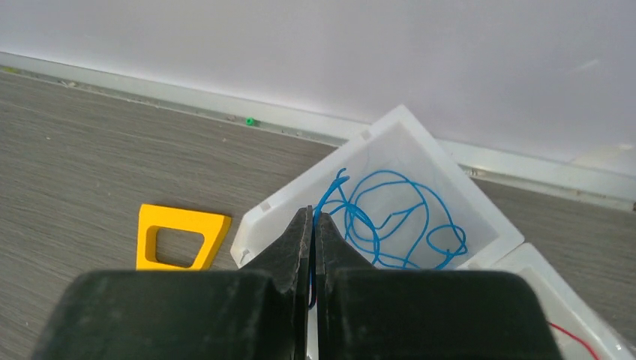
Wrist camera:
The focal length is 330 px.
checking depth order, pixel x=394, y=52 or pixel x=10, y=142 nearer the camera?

pixel x=394, y=52

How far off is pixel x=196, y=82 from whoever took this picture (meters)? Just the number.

0.37

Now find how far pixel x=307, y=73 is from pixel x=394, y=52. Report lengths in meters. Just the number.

0.09

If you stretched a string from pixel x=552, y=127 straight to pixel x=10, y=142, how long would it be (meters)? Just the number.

0.60

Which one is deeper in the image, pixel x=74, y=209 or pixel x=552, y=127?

pixel x=74, y=209

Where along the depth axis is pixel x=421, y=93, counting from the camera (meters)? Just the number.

0.25

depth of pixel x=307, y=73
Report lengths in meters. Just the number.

0.28

